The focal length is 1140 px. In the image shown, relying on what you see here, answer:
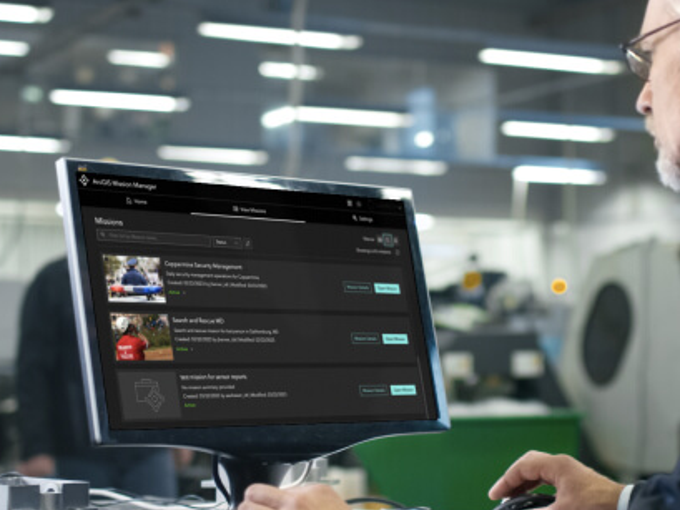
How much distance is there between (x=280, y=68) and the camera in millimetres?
7522

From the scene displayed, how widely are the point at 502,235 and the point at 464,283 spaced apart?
77.0 inches

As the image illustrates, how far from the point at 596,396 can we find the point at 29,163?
3.51 metres

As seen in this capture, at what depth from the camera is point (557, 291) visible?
27.7ft

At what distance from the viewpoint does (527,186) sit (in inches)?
334

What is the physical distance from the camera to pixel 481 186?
8.04 metres

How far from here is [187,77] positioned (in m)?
7.25

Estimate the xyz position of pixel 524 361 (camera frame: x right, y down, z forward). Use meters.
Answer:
(0.92, 0.53, 5.63)

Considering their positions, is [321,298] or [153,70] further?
[153,70]

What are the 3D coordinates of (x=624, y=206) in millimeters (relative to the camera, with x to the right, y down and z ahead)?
(2292, -389, 9092)

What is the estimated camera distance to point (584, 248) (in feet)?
29.7

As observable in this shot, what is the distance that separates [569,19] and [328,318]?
33.3ft

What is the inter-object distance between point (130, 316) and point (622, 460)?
5460 millimetres

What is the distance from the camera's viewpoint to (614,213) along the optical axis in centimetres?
913

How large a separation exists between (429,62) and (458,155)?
76cm

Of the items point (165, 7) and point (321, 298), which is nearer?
point (321, 298)

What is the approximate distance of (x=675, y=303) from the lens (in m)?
6.36

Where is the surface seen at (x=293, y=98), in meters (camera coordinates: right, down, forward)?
(-0.29, -0.97, 7.12)

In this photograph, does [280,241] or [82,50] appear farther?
[82,50]

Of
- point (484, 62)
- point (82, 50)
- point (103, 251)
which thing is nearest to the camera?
point (103, 251)

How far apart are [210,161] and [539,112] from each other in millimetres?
3096

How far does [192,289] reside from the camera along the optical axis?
1.36m

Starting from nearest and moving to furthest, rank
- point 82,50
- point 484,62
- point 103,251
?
point 103,251, point 82,50, point 484,62
